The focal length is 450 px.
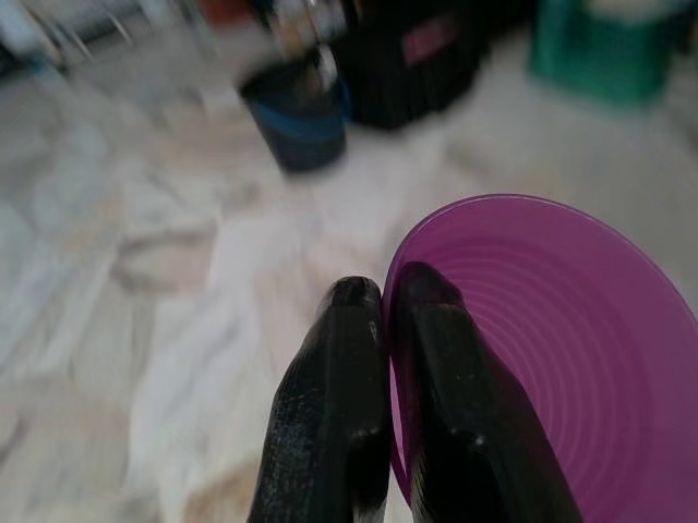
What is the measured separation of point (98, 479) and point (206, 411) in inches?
9.86

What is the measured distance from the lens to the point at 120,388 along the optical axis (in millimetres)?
1031

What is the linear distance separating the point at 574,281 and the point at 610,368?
0.086ft

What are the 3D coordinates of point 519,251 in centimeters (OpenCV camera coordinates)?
(5.0, -0.3, 13.1)

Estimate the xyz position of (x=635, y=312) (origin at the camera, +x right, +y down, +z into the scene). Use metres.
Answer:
(0.080, 0.014, 0.123)

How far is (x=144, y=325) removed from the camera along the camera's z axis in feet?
3.701

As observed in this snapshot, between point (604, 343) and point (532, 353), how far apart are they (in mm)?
20

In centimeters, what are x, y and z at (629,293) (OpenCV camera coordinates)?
(7.8, 0.9, 12.4)

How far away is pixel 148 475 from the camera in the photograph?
0.901 metres

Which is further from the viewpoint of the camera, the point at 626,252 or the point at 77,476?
the point at 77,476

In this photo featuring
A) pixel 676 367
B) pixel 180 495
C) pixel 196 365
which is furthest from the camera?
pixel 196 365

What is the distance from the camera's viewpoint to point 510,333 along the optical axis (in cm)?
13.4

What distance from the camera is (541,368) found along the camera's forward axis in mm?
131

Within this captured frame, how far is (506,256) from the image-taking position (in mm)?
131

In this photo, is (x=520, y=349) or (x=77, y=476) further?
(x=77, y=476)

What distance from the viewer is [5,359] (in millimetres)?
1158

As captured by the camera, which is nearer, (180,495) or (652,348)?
(652,348)

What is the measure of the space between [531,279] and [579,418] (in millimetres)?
41

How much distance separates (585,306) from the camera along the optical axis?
0.129m

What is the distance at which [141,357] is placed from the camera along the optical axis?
3.508ft

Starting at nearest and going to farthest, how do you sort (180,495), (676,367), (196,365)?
(676,367), (180,495), (196,365)

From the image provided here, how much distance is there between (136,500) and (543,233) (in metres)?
1.014

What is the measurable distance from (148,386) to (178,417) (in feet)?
0.393
